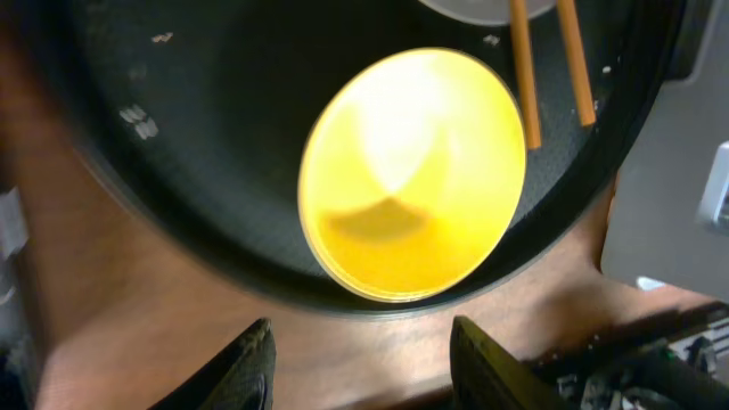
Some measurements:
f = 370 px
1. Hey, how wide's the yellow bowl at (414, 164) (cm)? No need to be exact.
12
